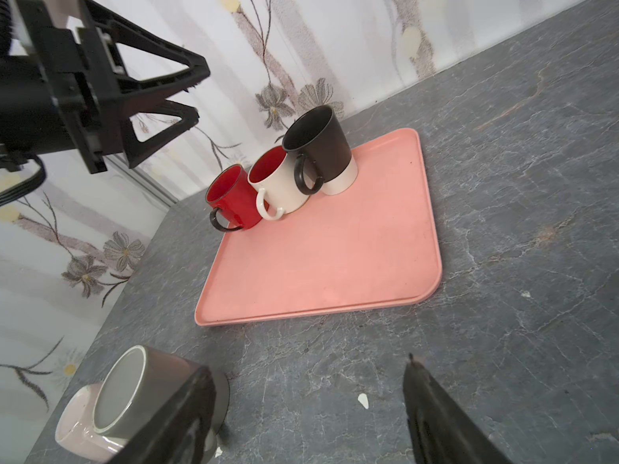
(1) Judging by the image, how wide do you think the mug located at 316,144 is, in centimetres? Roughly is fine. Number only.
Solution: 8
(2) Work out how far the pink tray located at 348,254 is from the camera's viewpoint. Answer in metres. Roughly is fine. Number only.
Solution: 0.35
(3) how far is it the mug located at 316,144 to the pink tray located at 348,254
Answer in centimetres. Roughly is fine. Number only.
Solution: 14
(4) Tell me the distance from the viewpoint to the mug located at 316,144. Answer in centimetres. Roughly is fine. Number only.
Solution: 36
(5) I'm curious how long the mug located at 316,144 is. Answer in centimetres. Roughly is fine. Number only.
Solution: 12
